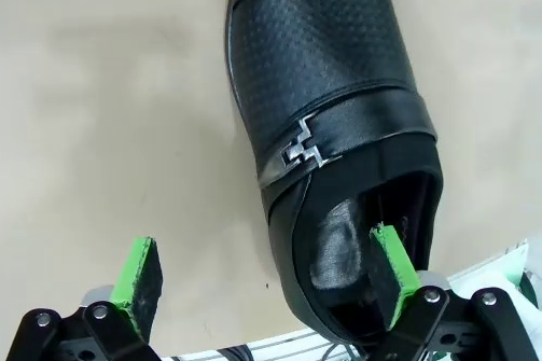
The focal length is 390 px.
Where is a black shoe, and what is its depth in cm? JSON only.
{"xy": [338, 125], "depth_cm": 16.0}
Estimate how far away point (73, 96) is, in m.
0.20
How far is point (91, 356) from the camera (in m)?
0.09
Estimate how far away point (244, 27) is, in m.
0.19
